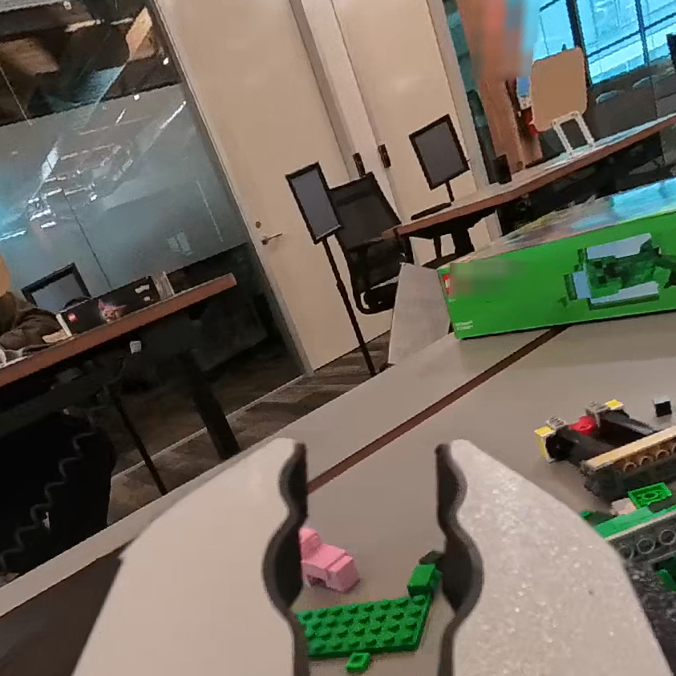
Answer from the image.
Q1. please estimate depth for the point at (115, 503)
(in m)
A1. The depth is 3.260 m.

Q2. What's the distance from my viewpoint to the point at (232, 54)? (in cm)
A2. It's 449.3 cm away.

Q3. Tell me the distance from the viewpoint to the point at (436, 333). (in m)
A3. Looks like 3.053 m.

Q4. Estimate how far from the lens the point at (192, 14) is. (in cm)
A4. I'd estimate 437.8 cm.

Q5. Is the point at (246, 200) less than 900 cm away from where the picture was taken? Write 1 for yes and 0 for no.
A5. 1

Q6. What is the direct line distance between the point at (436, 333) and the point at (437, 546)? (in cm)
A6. Estimated: 278.3 cm.

